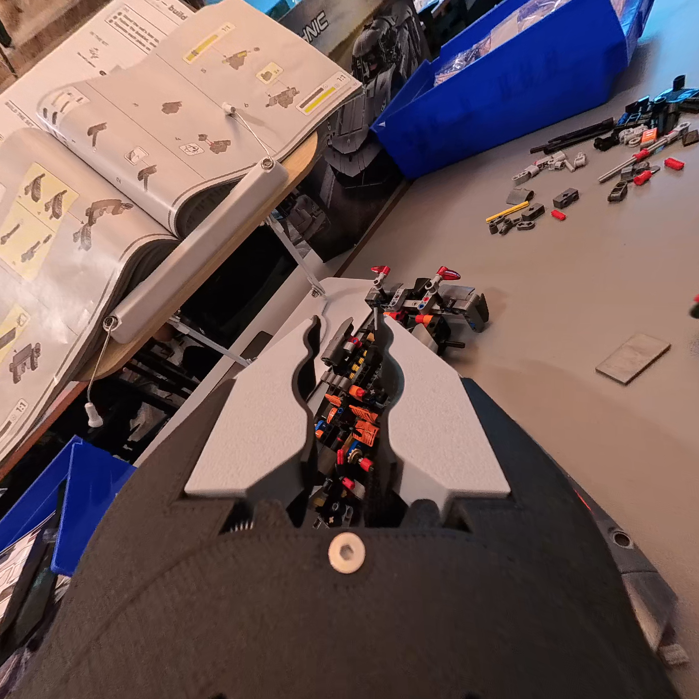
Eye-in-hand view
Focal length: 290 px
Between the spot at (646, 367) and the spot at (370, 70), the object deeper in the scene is the spot at (370, 70).
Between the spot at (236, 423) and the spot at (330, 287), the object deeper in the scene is the spot at (330, 287).
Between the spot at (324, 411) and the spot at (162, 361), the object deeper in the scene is the spot at (162, 361).
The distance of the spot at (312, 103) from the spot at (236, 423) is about 33.3cm.
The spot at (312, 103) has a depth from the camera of 28.6cm.
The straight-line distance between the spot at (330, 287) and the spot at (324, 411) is 22.4cm.
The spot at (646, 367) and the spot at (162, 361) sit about 201.3cm from each other.
